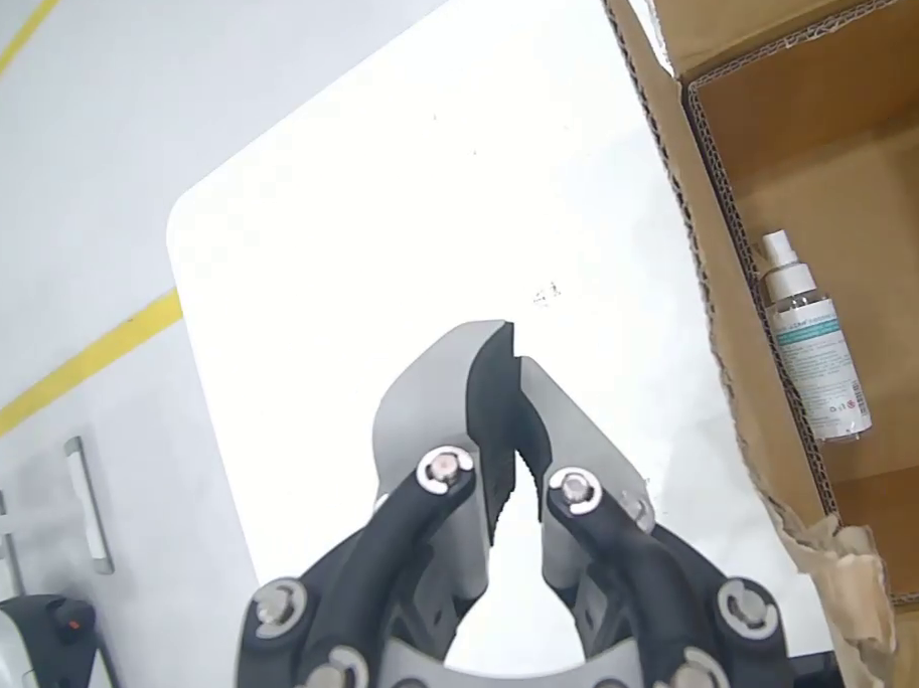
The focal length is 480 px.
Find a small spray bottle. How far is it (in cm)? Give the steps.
Location: (808, 338)
Endpoints: (774, 232), (843, 439)
Apparent span = sqrt((843 - 774)^2 + (439 - 232)^2) = 218 px
Actual span ≈ 13.8 cm
Depth = focal length * actual span / apparent span = 480 * 13.8 / 218 = 30.4 cm
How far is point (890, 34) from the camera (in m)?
0.204
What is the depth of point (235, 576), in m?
1.359
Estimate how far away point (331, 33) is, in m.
1.190
